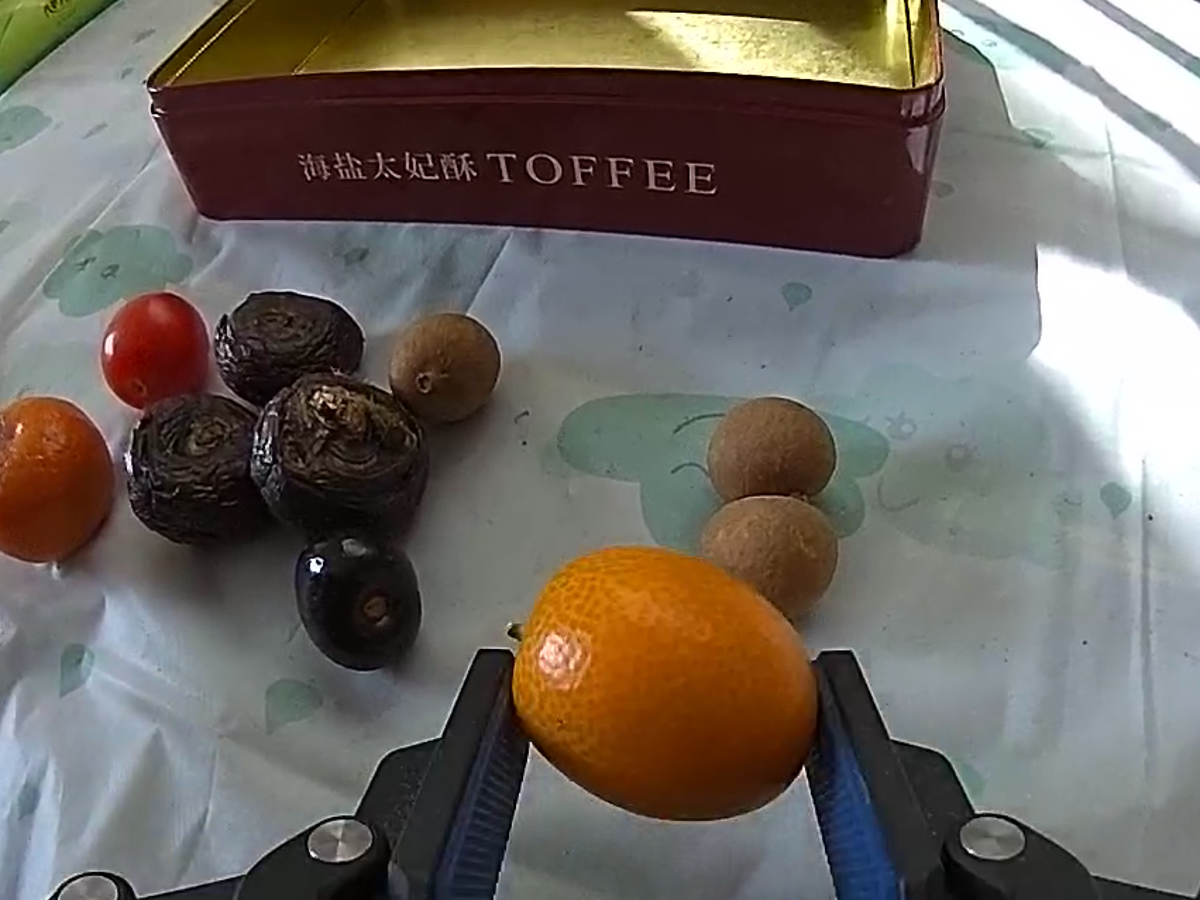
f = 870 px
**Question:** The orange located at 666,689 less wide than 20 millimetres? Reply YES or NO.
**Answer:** NO

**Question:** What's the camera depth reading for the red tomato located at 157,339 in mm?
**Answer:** About 190 millimetres

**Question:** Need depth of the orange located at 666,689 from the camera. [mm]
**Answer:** About 98 millimetres

